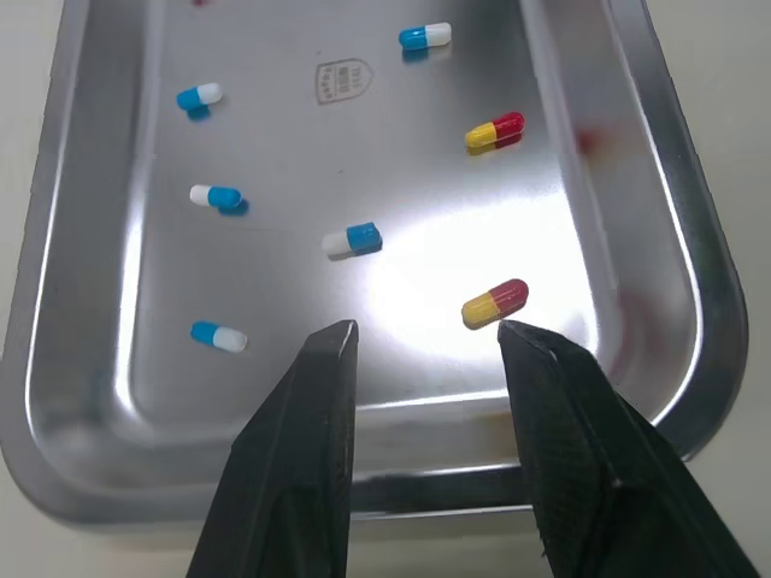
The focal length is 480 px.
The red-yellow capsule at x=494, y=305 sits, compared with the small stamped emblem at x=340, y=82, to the right in the photo.
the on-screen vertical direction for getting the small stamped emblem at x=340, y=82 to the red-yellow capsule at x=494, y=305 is down
